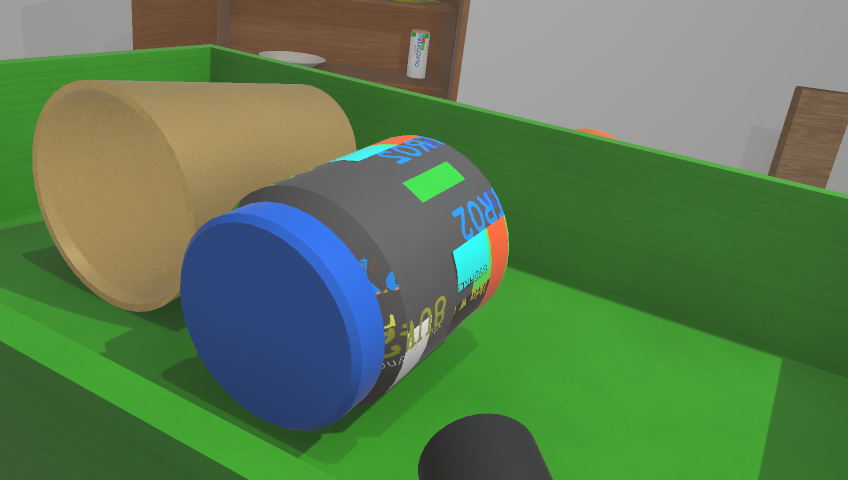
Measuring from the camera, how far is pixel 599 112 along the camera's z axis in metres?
3.01

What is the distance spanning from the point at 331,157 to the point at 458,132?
6.8 centimetres

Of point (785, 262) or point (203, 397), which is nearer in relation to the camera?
point (203, 397)

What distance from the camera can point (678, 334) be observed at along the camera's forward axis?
0.31 meters

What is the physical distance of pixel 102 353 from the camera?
9.81 inches

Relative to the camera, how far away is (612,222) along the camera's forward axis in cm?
32.8

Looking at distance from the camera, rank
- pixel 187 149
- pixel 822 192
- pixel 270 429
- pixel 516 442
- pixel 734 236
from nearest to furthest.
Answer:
pixel 516 442 → pixel 270 429 → pixel 187 149 → pixel 822 192 → pixel 734 236

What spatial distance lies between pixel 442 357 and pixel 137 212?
14.8 cm

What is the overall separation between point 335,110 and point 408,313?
15.7 cm

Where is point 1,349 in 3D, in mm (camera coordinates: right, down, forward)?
(-73, 19, 125)

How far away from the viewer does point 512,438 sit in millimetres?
181

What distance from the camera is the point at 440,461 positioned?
0.18 meters

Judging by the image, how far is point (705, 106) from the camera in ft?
10.02

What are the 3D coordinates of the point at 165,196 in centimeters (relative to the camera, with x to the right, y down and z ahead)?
(-11.6, -2.0, 32.5)

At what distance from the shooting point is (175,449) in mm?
108

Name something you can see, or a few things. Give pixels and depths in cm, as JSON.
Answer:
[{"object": "cup", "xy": [134, 180], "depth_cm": 31.4}]

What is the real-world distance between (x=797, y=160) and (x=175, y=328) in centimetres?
259.4

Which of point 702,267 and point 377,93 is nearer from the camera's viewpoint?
point 702,267
